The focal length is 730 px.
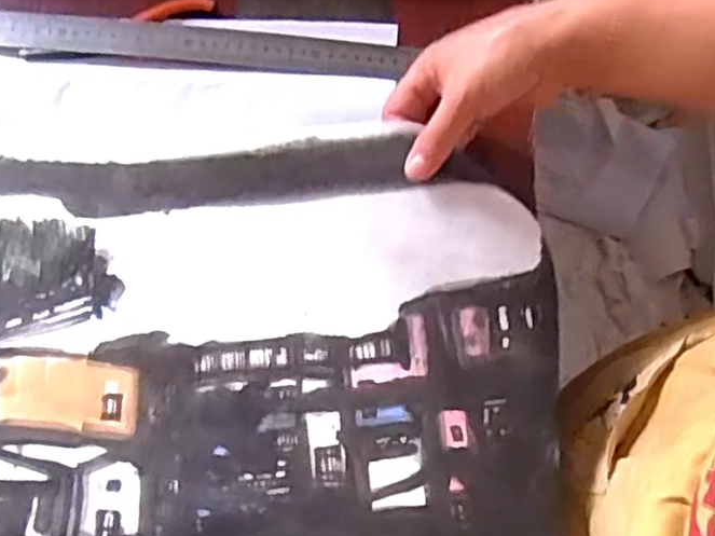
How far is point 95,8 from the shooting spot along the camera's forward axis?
59.4 cm

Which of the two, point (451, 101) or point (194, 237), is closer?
point (451, 101)

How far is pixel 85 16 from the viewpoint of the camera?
59.1 cm

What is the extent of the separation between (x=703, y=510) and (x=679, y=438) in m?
0.111

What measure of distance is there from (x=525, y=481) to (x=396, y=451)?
0.089 meters

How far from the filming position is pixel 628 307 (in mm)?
1349

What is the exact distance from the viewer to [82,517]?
46.8cm

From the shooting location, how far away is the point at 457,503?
47.3cm

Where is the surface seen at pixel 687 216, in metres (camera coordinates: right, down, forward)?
(0.582, -0.084, 1.322)

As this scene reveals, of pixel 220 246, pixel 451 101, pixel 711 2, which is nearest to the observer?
pixel 711 2

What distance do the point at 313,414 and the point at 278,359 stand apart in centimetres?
4.7

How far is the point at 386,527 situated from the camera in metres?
0.468

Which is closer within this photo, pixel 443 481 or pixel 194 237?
pixel 443 481

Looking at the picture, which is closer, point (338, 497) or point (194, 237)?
point (338, 497)

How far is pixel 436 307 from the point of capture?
512 mm

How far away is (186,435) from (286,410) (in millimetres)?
72

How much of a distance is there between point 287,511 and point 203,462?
68mm

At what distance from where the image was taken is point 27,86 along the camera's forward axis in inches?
22.77

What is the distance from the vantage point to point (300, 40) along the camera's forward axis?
0.594 meters

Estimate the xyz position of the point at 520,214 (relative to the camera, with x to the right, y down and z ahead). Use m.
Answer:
(0.110, -0.034, 0.506)

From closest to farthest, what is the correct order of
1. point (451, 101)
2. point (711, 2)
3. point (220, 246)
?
1. point (711, 2)
2. point (451, 101)
3. point (220, 246)

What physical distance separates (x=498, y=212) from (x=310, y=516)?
0.239 m

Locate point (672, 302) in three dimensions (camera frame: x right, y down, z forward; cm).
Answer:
(57.6, 7.0, 134.8)
